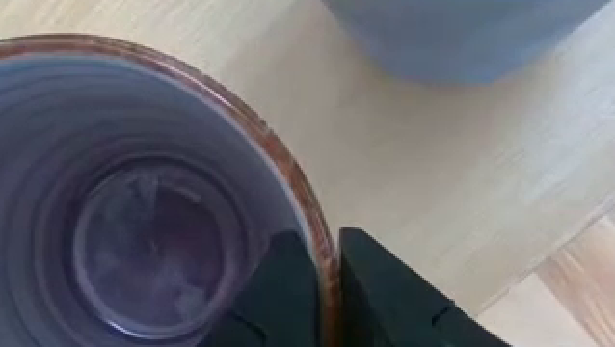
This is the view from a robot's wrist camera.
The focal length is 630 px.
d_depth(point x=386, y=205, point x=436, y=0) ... 9.1 centimeters.
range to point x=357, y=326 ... 8.2 centimeters.
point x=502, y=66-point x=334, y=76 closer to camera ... Point x=502, y=66.
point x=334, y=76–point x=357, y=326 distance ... 12.6 centimeters.
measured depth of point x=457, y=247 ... 18.7 centimeters.
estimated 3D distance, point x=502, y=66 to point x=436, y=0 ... 7.5 centimeters.
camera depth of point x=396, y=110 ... 19.3 centimeters.
